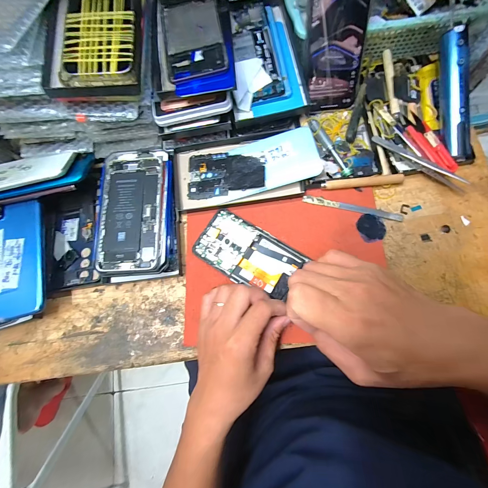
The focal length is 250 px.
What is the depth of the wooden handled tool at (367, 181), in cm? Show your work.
Edges: (320, 186), (404, 177)
Real size across the view ≈ 11.2 cm
Size in pixels = √((404 - 320)² + (186 - 177)²) = 84 px
Depth = focal length · real size / size in pixels = 250 · 11.2 / 84 = 33.3 cm
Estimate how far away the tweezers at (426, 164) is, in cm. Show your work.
Edges: (374, 136), (467, 184)
Real size across the view ≈ 13.8 cm
Size in pixels = √((467 - 374)² + (184 - 136)²) = 105 px
Depth = focal length · real size / size in pixels = 250 · 13.8 / 105 = 32.9 cm
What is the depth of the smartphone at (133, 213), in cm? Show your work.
Edges: (138, 151), (130, 274)
Real size across the view ≈ 16.3 cm
Size in pixels = √((138 - 130)² + (274 - 151)²) = 123 px
Depth = focal length · real size / size in pixels = 250 · 16.3 / 123 = 33.1 cm
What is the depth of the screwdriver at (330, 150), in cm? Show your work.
Edges: (309, 118), (349, 176)
Real size across the view ≈ 9.7 cm
Size in pixels = √((349 - 309)² + (176 - 118)²) = 70 px
Depth = focal length · real size / size in pixels = 250 · 9.7 / 70 = 34.6 cm
